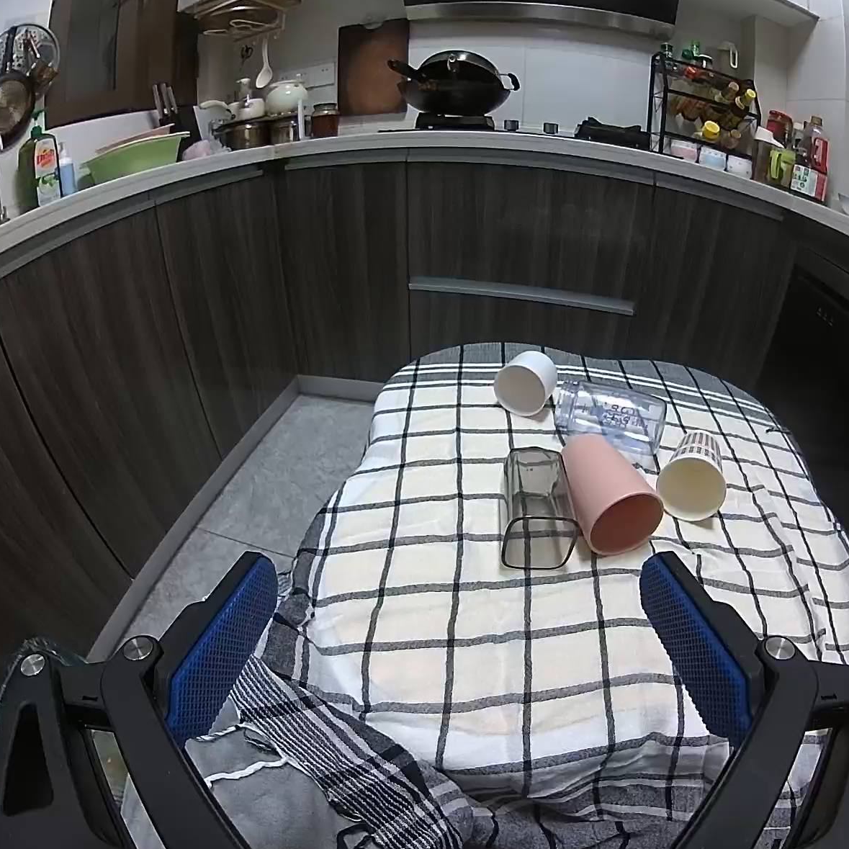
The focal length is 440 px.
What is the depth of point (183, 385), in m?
0.854
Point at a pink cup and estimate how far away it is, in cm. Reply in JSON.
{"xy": [617, 508], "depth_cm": 37.6}
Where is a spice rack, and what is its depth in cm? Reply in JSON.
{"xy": [670, 82], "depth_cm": 94.2}
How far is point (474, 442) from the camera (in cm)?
50.5
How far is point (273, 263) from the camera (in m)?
1.119
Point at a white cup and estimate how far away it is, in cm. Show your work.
Pixel: (526, 384)
Edges: (503, 407), (550, 360)
Size in the image = sqrt((550 - 503)^2 + (407 - 360)^2) = 66 px
Real size: about 8.3 cm
Distance = focal length * real size / size in the image = 440 * 8.3 / 66 = 55.3 cm
